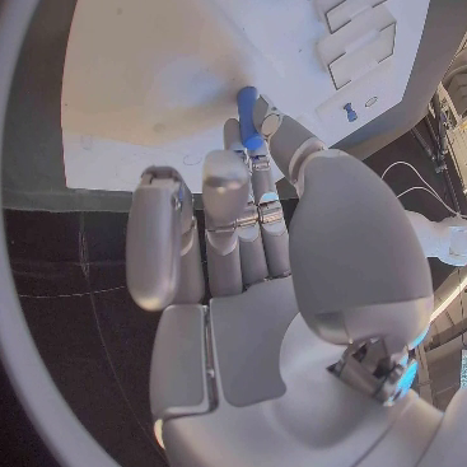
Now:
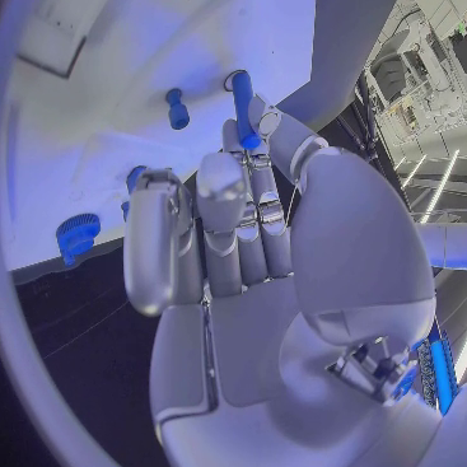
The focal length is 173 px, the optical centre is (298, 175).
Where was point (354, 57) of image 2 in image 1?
[428, 84]
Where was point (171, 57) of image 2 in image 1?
[351, 87]
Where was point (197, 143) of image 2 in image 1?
[333, 132]
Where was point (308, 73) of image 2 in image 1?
[399, 96]
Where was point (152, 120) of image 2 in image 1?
[327, 113]
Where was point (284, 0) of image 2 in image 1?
[397, 63]
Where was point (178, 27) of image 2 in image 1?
[360, 75]
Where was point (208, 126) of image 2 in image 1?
[343, 123]
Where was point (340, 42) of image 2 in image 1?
[420, 77]
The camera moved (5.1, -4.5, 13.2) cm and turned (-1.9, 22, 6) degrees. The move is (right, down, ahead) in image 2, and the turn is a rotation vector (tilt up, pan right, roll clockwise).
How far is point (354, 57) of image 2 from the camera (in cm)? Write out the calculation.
Same point in image 1: (428, 84)
Lens distortion: too large to triangulate
Depth ≈ 26.3 cm
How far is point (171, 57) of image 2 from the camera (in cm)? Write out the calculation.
Same point in image 1: (351, 87)
Lens distortion: too large to triangulate
Depth ≈ 7.5 cm
